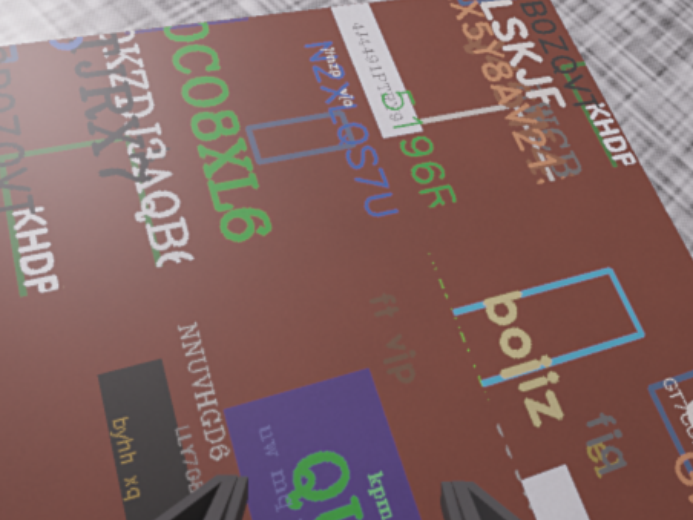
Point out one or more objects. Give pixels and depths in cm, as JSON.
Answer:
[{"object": "book", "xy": [324, 286], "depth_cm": 14.8}]

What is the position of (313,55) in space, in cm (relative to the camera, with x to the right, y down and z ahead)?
(-0.8, -5.1, 17.2)

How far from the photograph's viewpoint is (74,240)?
0.141 m

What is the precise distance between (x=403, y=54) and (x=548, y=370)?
0.087 metres

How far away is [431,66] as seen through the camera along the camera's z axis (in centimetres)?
17.8

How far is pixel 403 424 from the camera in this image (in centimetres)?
13.9

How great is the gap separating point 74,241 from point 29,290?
0.043 ft

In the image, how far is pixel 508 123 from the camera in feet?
0.575

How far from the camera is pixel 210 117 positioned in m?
0.159

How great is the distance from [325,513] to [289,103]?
0.303ft

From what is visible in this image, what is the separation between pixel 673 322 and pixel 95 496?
0.129 meters

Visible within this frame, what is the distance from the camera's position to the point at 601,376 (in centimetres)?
15.1

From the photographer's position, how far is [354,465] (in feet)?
0.438

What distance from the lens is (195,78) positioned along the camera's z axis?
163 mm

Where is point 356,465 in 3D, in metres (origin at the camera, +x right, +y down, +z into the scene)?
(0.002, 0.039, 0.134)

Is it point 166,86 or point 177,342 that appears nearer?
point 177,342
